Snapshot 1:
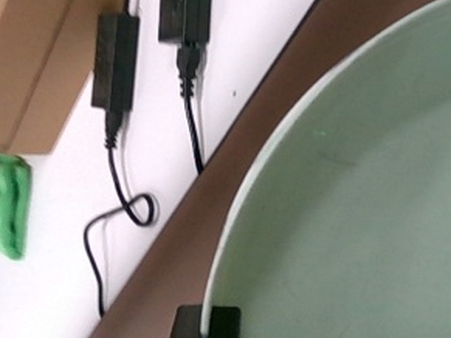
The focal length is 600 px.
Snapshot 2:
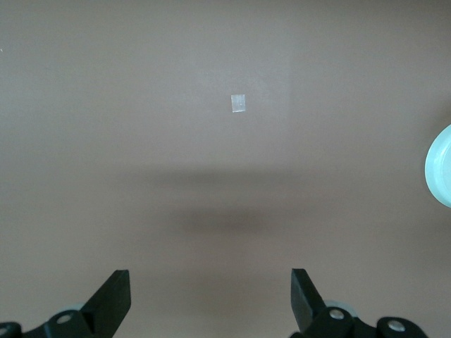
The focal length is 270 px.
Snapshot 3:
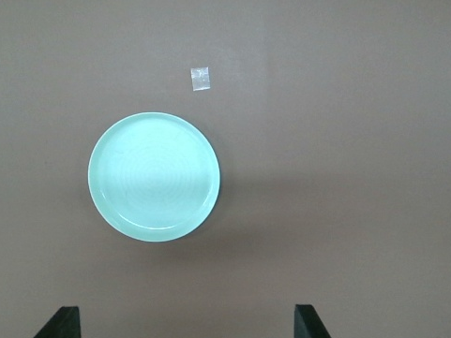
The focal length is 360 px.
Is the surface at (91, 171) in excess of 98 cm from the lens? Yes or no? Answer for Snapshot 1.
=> No.
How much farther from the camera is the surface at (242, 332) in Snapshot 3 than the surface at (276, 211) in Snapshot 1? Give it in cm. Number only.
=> 41.4
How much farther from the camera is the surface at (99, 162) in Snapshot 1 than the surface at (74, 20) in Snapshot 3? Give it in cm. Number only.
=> 25.1
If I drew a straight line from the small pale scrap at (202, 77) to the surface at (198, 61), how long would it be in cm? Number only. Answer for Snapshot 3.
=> 2.3
